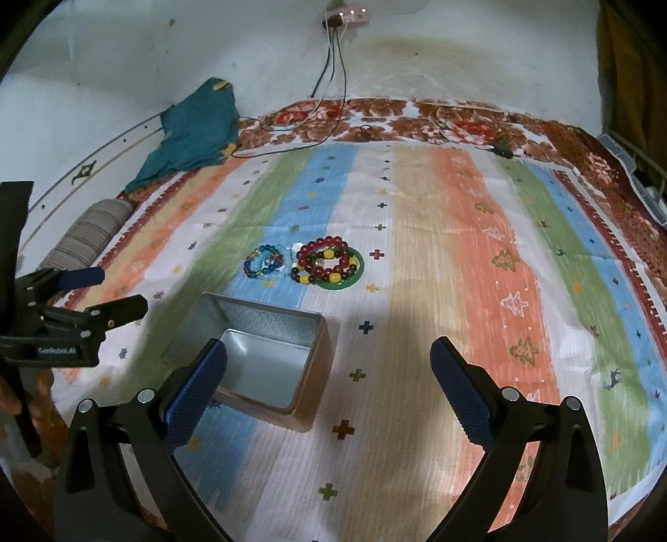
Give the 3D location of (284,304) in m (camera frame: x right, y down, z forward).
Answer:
(-0.060, 0.039, 0.313)

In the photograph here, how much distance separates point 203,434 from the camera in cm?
19.4

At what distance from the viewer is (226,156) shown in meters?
0.756

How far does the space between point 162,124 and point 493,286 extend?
1441 millimetres

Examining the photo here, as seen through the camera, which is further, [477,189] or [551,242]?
[477,189]

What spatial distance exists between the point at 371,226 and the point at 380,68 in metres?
0.769

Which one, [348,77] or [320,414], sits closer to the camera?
[320,414]

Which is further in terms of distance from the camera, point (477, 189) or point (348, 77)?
point (348, 77)

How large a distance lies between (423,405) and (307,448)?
0.110 meters

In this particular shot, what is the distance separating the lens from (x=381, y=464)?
166mm

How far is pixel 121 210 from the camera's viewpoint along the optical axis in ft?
1.861

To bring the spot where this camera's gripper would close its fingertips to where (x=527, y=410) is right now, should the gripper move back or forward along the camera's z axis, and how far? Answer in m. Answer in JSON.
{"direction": "back", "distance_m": 0.076}

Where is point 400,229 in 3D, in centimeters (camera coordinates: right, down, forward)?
(10.1, -6.5, 37.3)

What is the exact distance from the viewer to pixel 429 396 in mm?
207

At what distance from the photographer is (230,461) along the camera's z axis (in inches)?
6.82

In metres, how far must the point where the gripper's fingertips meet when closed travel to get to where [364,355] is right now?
0.132

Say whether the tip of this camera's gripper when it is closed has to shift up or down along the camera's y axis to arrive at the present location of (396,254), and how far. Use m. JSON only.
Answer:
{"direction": "up", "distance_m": 0.062}

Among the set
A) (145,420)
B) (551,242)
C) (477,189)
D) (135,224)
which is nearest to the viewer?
(145,420)

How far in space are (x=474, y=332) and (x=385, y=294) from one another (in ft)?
0.374

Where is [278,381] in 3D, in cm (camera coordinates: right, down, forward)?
(-5.5, 10.9, 23.8)

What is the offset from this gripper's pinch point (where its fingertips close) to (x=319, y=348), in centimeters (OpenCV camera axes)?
(-1.2, 2.5, 7.2)

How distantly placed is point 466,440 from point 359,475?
0.099m

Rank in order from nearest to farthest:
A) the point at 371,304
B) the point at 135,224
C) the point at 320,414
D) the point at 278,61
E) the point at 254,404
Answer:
the point at 254,404 < the point at 320,414 < the point at 371,304 < the point at 135,224 < the point at 278,61

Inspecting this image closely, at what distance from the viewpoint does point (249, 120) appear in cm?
91.8

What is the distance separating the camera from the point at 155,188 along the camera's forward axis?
2.281 ft

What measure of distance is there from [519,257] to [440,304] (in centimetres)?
16.5

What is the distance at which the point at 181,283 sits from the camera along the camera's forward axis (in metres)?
0.355
